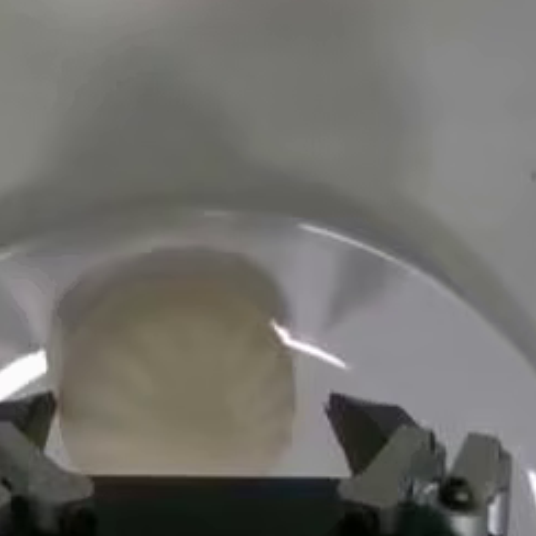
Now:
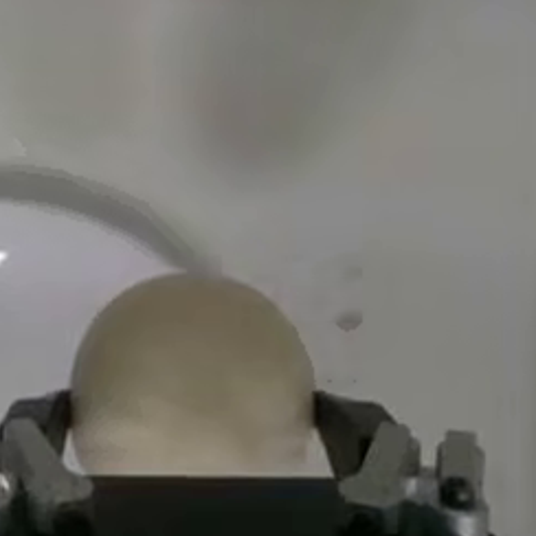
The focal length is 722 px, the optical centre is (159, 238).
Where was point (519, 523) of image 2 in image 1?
out of view
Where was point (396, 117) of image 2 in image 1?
out of view
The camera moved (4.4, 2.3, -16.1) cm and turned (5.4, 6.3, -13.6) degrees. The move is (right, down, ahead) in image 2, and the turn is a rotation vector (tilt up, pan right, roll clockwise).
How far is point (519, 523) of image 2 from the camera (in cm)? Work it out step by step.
Match in image 1: out of view, so can't triangulate
Depth by eye ~ 48.2 cm
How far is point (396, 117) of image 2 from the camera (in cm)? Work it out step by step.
Match in image 1: out of view, so can't triangulate
Depth by eye ~ 47.8 cm
